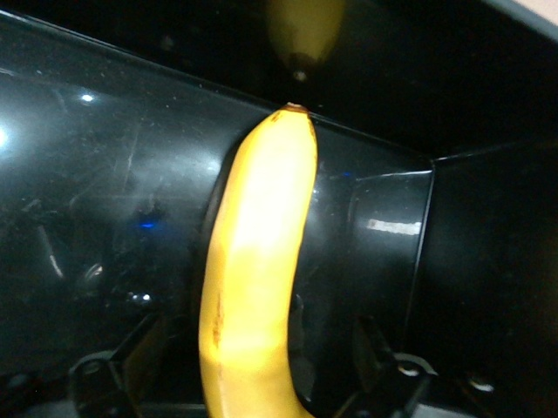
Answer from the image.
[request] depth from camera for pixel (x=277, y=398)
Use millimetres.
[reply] About 133 mm
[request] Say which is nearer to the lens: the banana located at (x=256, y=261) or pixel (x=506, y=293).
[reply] The banana located at (x=256, y=261)
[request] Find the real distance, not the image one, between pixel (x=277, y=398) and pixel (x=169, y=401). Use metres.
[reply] About 0.057 m
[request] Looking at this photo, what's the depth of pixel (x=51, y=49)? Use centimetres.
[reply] About 14.1 cm
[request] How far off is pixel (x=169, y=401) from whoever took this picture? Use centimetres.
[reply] About 15.6 cm
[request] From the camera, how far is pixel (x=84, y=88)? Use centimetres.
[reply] About 14.5 cm
